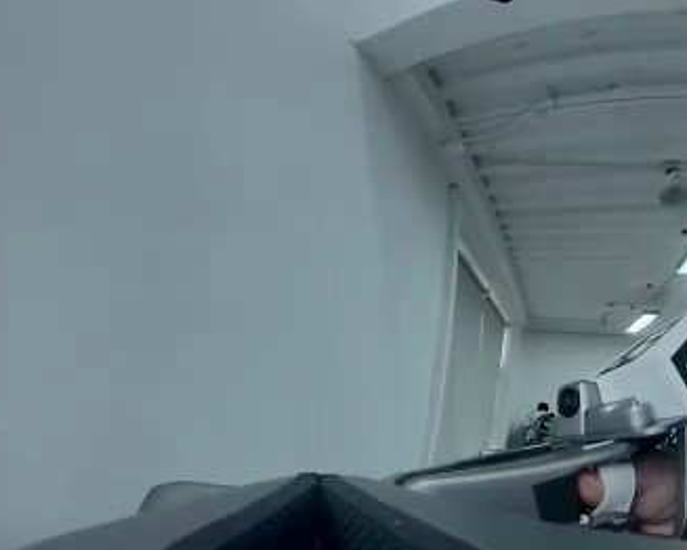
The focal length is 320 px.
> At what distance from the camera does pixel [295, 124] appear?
Maybe 34.3 inches.
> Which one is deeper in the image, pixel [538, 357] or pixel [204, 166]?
It would be pixel [538, 357].
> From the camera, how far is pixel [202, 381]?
Depth: 23.1 inches.
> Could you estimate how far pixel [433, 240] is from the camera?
Close to 66.7 inches.
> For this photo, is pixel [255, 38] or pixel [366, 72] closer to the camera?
Pixel [255, 38] is nearer the lens.
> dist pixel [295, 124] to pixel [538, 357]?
~196.0 inches
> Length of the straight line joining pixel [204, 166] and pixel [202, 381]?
Close to 18.0 inches.
